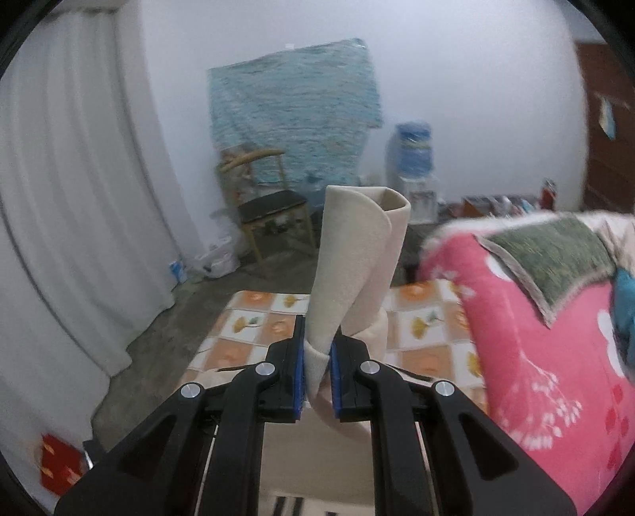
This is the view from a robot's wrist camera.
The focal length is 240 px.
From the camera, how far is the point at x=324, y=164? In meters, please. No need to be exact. roughly 1.8 metres
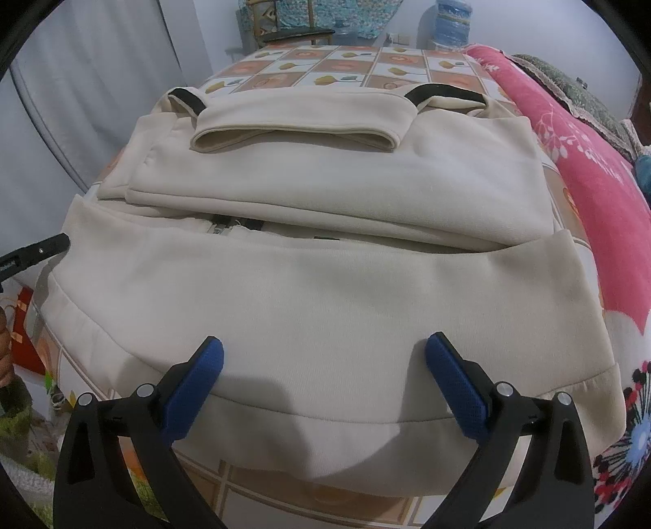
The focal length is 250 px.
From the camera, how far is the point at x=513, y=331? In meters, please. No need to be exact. roughly 0.1 metres
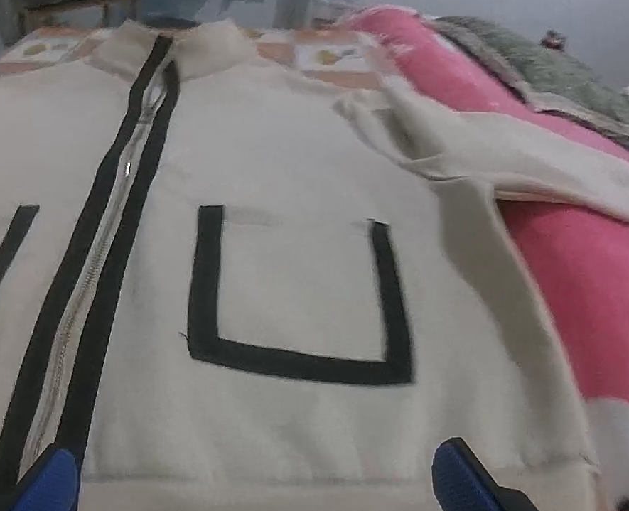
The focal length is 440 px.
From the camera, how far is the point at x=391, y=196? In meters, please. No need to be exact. roughly 0.3 metres
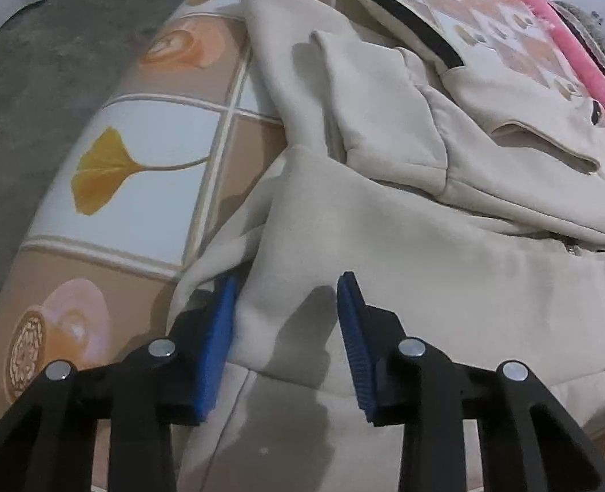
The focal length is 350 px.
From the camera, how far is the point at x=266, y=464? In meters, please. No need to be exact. roughly 0.1 metres
